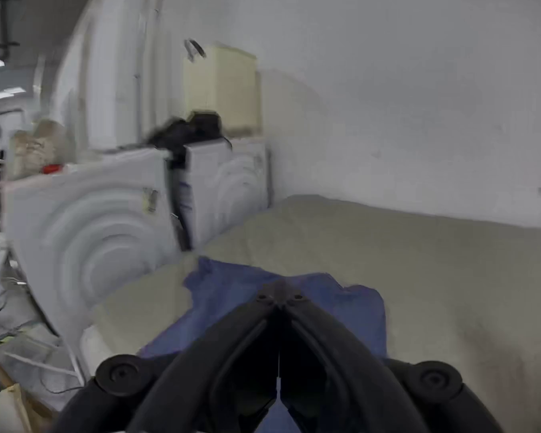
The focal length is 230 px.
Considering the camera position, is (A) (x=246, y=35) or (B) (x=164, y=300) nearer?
(B) (x=164, y=300)

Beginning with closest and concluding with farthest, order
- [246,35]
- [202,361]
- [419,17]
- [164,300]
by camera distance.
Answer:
[202,361], [164,300], [419,17], [246,35]

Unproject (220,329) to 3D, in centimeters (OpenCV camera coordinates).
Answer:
(-1.8, 4.1, 7.5)

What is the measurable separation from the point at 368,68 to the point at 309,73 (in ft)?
1.06

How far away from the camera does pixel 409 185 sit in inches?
38.82

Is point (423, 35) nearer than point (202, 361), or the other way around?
point (202, 361)

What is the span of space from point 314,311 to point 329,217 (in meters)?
0.92

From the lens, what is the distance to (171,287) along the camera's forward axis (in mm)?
553

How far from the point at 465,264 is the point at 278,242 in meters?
0.64

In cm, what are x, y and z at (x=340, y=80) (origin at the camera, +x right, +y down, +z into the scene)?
(35.6, -69.5, 97.9)

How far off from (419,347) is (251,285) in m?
0.40

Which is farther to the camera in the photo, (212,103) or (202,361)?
(212,103)

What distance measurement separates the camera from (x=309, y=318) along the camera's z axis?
0.265ft

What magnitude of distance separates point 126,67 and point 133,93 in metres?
0.20

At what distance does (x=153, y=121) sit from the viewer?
4.600 feet

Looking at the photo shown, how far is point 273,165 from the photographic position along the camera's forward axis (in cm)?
137.6

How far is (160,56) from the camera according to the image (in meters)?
1.27

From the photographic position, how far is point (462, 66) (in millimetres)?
622

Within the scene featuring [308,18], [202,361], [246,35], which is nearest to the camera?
[202,361]

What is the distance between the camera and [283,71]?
1117 millimetres

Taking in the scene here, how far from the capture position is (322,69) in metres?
1.00

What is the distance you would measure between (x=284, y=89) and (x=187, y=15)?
3.995ft

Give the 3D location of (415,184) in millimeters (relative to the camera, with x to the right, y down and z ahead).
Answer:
(720, -140, 969)
